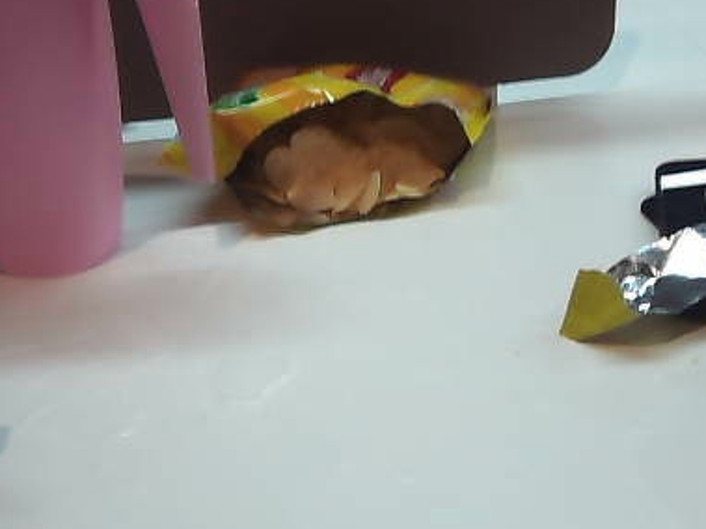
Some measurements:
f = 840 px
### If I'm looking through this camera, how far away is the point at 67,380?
approx. 42.6 centimetres

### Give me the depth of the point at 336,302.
approx. 46.3 centimetres

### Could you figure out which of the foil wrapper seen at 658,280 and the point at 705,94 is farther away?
the point at 705,94

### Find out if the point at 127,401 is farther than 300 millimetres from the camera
yes

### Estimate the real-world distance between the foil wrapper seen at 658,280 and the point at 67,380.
approx. 29.2 centimetres

